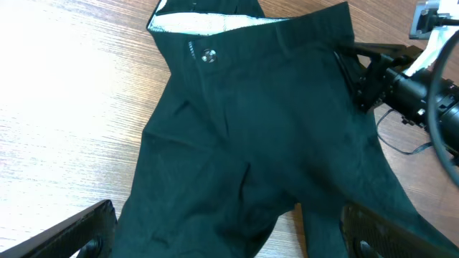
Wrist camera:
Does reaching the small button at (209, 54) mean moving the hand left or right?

left

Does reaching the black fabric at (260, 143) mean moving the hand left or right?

right

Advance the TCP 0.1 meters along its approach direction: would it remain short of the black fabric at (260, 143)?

Yes.

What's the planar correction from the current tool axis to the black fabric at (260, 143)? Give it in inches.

right 1.6 / down 3.3

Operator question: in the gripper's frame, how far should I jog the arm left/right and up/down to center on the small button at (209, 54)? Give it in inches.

left 1.0 / up 1.1

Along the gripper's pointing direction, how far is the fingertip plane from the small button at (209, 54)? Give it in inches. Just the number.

9.1

